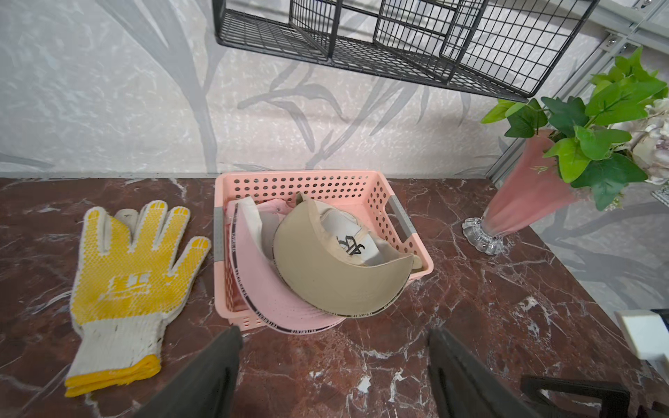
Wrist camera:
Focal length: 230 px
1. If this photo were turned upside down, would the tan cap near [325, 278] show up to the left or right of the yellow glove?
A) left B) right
A) left
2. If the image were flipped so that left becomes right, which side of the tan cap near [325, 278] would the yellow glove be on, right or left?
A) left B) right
B) right
